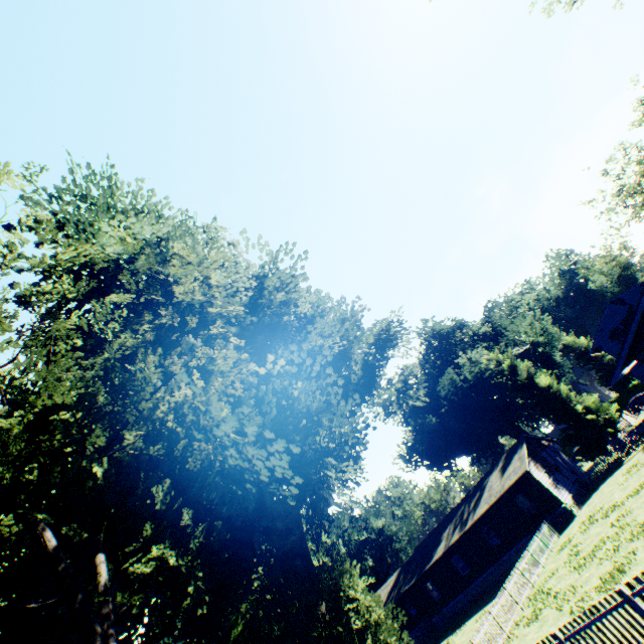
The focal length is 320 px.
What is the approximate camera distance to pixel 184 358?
1407 centimetres

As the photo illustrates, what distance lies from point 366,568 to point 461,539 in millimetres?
32207

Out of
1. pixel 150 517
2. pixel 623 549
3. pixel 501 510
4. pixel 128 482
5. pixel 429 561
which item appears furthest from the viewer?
pixel 429 561

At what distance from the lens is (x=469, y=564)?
105ft

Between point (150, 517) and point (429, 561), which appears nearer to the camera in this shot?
point (150, 517)

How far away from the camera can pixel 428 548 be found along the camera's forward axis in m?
36.9

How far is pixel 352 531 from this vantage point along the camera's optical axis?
202 ft

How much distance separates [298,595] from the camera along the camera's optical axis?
2042cm

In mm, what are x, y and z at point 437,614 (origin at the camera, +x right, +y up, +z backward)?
(12166, -30866, -34000)

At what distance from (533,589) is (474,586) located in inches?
596

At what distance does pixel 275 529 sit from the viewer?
75.2 ft

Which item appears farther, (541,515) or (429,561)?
(429,561)

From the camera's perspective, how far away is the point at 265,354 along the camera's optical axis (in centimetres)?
2306

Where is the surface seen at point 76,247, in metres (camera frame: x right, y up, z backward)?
(-7.57, 2.32, -9.95)

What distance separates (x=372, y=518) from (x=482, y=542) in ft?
119

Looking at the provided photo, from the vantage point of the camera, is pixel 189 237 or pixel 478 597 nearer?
pixel 189 237

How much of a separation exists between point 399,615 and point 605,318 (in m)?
39.9

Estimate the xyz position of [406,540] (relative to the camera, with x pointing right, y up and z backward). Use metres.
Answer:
(15.80, -41.16, -60.56)

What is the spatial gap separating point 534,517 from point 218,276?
3307cm

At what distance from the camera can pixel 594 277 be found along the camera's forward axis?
76.1 metres

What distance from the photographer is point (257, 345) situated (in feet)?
74.9

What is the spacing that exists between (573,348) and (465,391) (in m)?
38.2

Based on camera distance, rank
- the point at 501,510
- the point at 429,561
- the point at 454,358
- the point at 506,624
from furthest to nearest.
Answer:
the point at 454,358 > the point at 429,561 > the point at 501,510 > the point at 506,624
